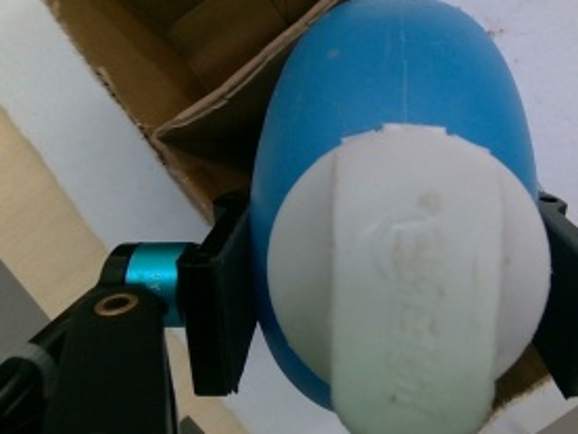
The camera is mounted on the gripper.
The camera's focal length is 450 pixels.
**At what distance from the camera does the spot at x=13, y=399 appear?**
0.068 m

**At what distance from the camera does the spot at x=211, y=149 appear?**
0.203 m

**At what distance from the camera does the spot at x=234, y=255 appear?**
0.085 m

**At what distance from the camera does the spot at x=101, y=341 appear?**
0.066 m

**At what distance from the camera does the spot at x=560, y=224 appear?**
0.085 m

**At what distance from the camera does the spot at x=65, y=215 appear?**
0.348 m

